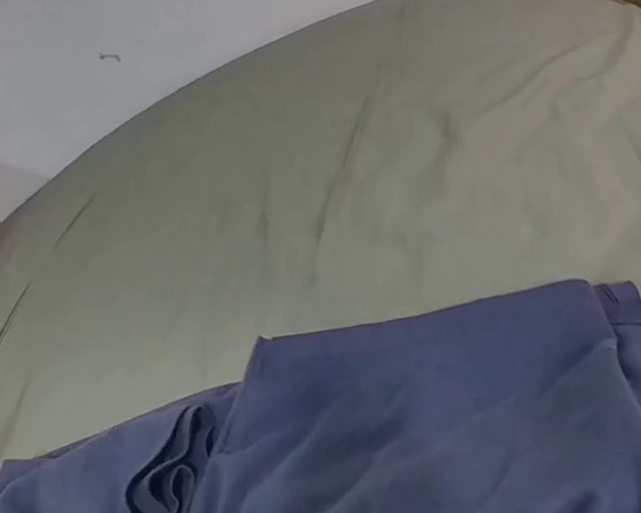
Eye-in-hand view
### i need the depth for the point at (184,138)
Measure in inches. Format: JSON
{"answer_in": 27.7}

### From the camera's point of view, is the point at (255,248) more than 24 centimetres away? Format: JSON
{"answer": true}

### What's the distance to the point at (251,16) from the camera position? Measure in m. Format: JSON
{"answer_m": 1.008}

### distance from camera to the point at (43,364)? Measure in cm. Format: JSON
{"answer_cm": 42.0}

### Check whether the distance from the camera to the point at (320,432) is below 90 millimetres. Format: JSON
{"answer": false}

